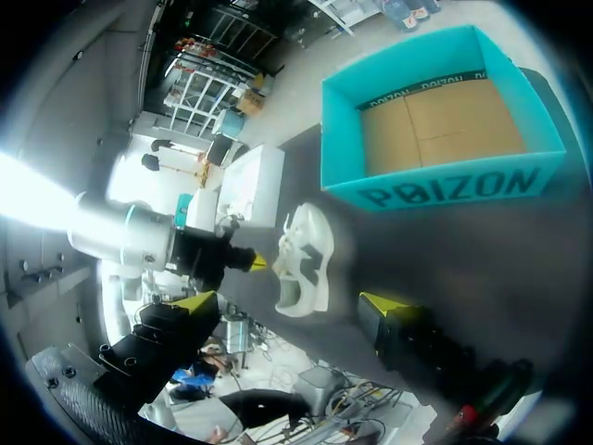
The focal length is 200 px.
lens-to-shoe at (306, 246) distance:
45.2 cm
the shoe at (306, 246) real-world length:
27.9 cm
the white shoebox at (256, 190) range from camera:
62.8 cm
